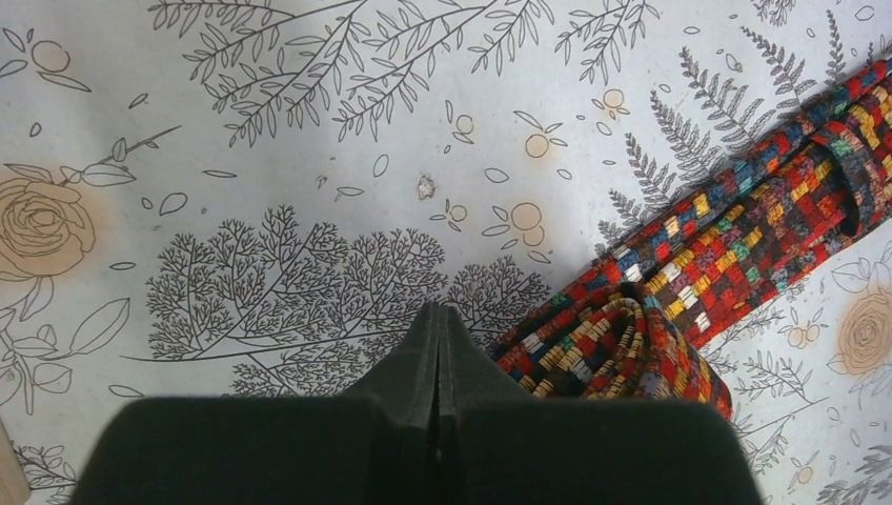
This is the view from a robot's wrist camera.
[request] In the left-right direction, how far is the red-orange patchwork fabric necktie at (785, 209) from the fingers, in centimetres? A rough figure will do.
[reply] Should be 14 centimetres right.
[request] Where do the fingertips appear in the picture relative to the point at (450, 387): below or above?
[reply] In the picture, the fingertips are above the point at (450, 387).
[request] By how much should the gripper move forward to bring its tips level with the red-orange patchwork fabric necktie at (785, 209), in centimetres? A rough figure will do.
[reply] Looks like 5 centimetres.
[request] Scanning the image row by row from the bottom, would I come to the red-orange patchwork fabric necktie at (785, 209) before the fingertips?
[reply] No.
